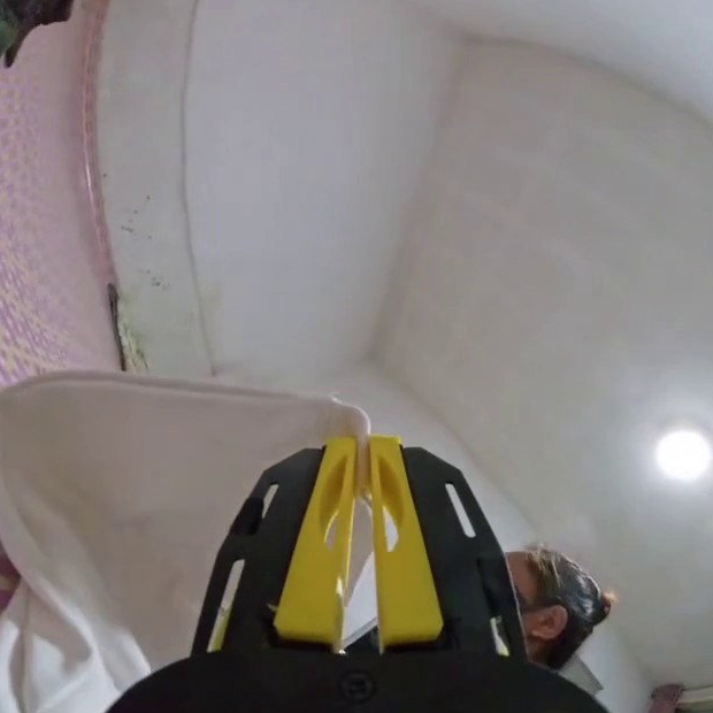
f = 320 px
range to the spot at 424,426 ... 297.1 cm
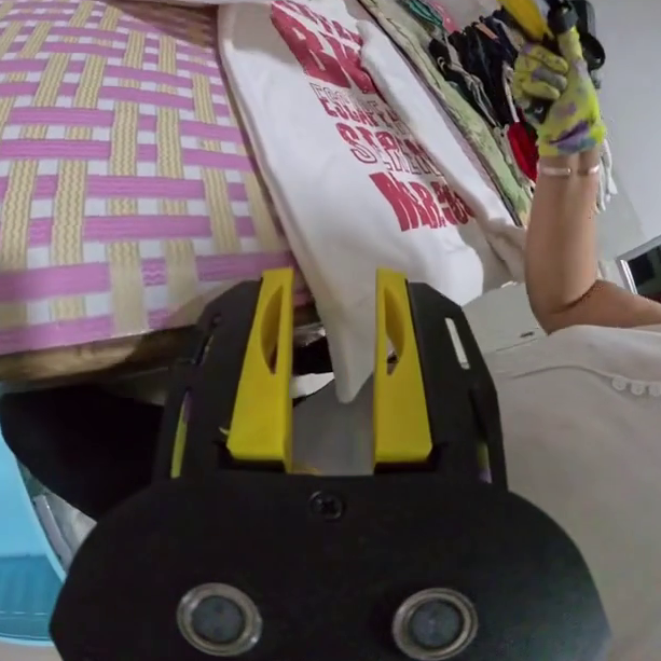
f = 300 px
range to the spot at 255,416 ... 7.4 cm
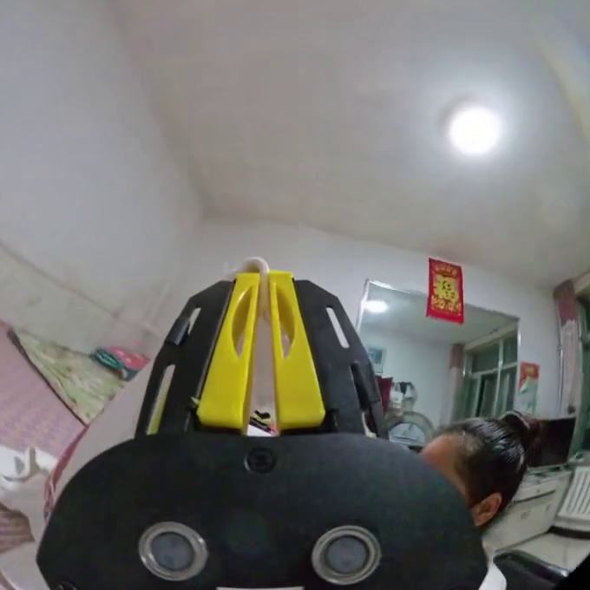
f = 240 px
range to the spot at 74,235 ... 139.8 cm
